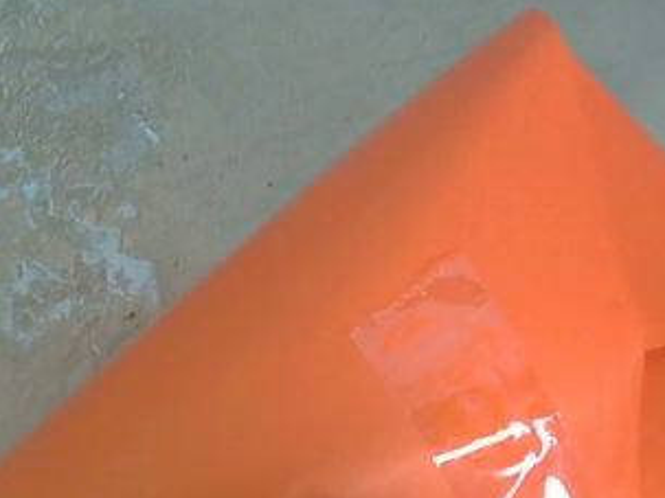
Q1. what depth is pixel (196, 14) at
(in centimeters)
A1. The depth is 27.8 cm.

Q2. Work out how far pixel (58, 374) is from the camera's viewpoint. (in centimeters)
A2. Around 23.1 cm.

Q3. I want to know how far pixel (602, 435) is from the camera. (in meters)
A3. Looks like 0.103 m.

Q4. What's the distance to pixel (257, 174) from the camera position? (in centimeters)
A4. Somewhere near 27.2 cm.

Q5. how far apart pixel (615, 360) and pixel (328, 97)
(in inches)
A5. Around 7.9 in.

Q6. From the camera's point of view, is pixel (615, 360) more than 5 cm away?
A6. Yes.

